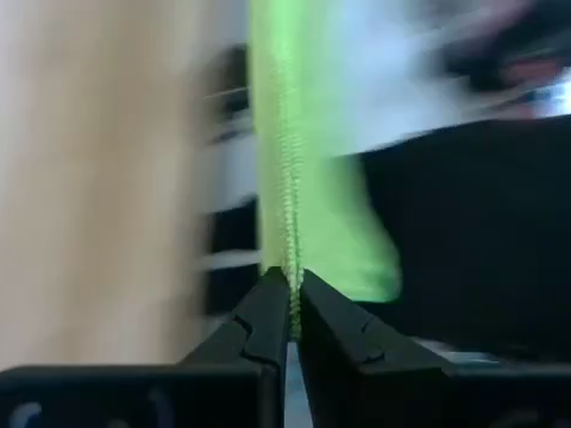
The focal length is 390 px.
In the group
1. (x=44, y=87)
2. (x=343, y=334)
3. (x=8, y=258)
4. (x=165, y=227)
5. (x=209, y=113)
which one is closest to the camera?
(x=343, y=334)

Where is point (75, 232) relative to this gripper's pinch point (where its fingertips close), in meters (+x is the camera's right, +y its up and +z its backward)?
(-0.126, 0.009, -0.110)

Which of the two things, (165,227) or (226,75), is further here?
(226,75)

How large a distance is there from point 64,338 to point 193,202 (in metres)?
0.138

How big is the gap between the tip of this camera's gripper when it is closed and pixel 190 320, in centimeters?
20.6

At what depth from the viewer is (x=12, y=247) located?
18.8cm

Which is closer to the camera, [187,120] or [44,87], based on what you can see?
[44,87]

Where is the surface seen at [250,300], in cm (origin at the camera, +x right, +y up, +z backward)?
(-0.8, -1.9, -8.3)

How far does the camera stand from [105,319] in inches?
9.04

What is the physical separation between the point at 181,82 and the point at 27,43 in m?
0.121

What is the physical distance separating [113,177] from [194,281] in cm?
10.2

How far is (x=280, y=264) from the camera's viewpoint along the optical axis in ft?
0.332

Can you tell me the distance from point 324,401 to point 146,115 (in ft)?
0.834

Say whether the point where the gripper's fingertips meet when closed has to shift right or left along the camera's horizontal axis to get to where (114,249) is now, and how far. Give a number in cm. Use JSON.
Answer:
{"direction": "left", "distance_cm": 11.2}

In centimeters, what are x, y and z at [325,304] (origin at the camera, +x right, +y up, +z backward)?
(0.8, -1.9, -8.1)

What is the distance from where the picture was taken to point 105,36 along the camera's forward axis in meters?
0.253

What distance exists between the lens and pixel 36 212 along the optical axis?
20.1cm

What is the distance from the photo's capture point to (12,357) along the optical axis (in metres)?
0.183

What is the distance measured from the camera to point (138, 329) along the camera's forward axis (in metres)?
0.250

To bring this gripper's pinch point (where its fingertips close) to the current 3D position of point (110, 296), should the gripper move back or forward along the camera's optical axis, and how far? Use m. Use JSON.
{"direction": "forward", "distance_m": 0.124}

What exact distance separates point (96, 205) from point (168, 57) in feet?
0.458

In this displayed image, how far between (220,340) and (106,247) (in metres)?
0.201

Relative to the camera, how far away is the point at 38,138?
207 mm

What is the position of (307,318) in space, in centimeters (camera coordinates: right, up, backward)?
(0.5, -2.3, -8.4)

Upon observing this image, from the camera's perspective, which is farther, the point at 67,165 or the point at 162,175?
the point at 162,175

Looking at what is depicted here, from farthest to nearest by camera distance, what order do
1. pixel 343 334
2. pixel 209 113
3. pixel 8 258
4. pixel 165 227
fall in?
pixel 209 113 > pixel 165 227 > pixel 8 258 > pixel 343 334

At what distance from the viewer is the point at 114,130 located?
0.822 feet
